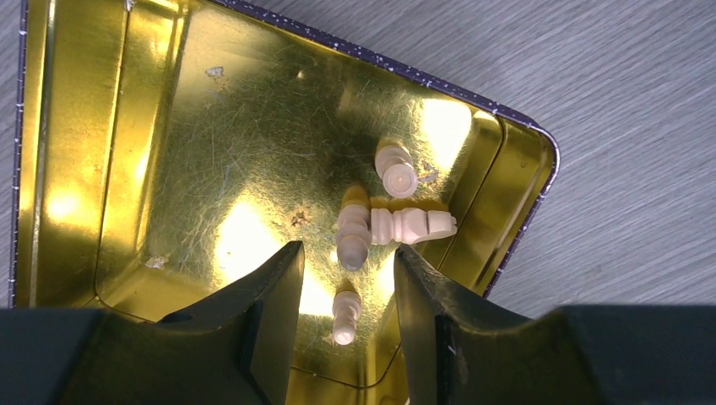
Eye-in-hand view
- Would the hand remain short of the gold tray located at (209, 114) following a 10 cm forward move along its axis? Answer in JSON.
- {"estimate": false}
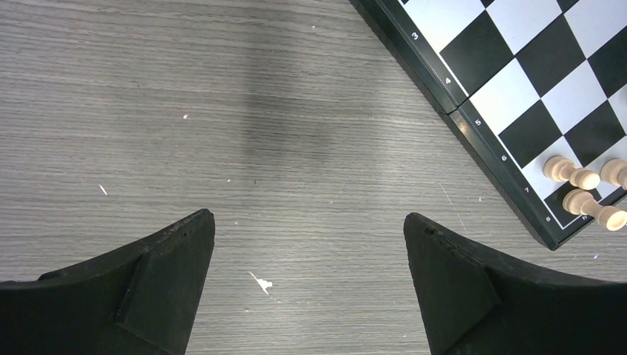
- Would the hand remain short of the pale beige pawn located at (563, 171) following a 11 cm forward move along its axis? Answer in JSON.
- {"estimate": false}
